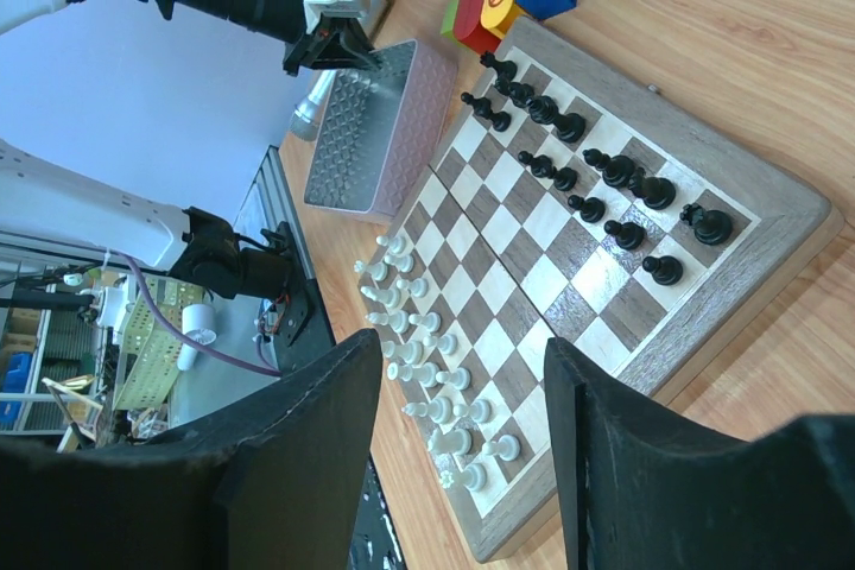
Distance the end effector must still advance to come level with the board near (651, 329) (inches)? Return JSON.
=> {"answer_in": 2.8}
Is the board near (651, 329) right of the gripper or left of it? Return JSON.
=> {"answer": "right"}
